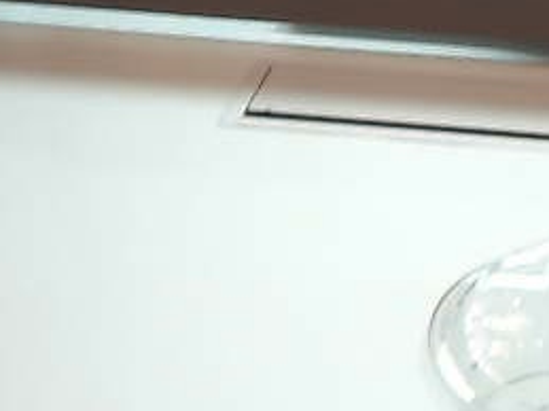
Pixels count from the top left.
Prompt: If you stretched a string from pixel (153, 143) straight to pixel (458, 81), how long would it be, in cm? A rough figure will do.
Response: 24 centimetres

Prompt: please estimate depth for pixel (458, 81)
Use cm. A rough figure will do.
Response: 71 centimetres

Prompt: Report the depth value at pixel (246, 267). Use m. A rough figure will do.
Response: 0.50 metres

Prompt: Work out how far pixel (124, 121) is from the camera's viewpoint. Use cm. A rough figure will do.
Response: 65 centimetres

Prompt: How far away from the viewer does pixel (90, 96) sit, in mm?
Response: 685 millimetres

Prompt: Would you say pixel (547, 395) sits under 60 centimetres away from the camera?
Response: yes

